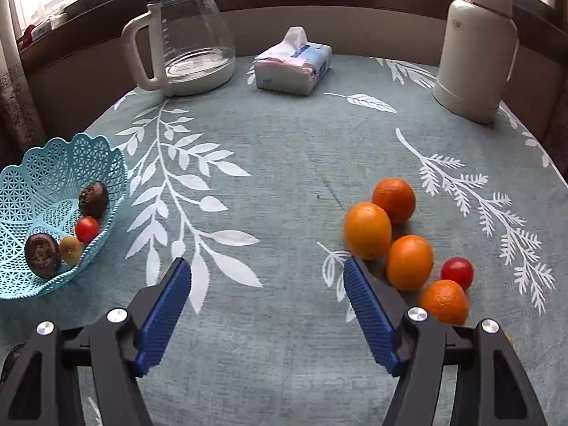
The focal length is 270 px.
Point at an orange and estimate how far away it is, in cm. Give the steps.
Location: (366, 224)
Opposite edges: (367, 202), (367, 260)
Size in pixels = 260 − 202 = 58 px
Real size ≈ 4.3 cm
Distance = focal length × real size ÷ size in pixels = 270 × 4.3 ÷ 58 = 20.0 cm
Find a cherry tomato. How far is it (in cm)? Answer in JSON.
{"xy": [456, 269], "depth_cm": 15.4}
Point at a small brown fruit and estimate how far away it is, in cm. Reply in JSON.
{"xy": [95, 196], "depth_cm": 23.2}
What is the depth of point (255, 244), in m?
0.217
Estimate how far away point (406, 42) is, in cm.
50.9
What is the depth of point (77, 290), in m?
0.185
